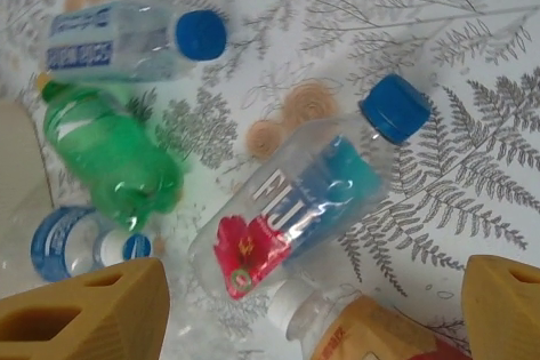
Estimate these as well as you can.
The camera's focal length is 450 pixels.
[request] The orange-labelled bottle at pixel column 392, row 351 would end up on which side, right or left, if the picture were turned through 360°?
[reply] Right.
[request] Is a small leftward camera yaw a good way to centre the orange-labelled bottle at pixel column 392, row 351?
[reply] No.
